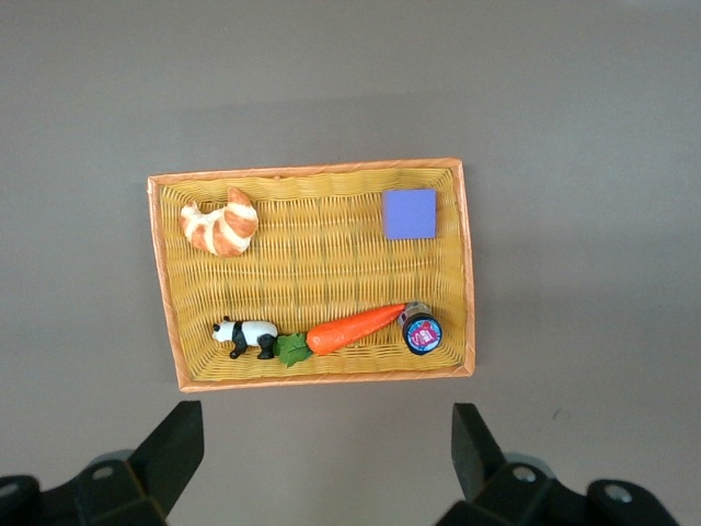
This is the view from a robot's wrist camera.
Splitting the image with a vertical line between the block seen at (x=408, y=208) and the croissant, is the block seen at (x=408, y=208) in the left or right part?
Right
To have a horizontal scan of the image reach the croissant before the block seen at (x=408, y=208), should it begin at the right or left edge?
Left
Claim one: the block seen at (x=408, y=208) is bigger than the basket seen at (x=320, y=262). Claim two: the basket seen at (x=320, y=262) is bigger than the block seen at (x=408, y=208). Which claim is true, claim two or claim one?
Claim two
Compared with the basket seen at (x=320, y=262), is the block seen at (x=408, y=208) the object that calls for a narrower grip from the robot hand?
Yes
